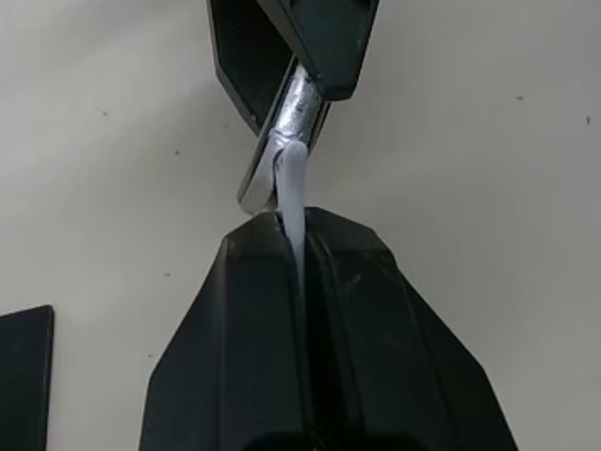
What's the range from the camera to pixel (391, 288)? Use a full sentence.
In camera coordinates, pixel (391, 288) has a depth of 7.4 centimetres.
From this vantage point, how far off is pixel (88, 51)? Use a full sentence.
The distance between the lens and pixel (88, 51) is 28.7 centimetres.
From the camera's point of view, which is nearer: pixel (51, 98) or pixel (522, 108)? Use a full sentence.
Of pixel (51, 98) and pixel (522, 108), nearest the camera position is pixel (522, 108).
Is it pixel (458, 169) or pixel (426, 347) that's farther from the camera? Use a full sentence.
Of pixel (458, 169) and pixel (426, 347), the one farther from the camera is pixel (458, 169).
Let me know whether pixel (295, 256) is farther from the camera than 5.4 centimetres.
yes
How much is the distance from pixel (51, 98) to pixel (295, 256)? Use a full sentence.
As the crow flies, pixel (51, 98) to pixel (295, 256) is 23.9 centimetres.
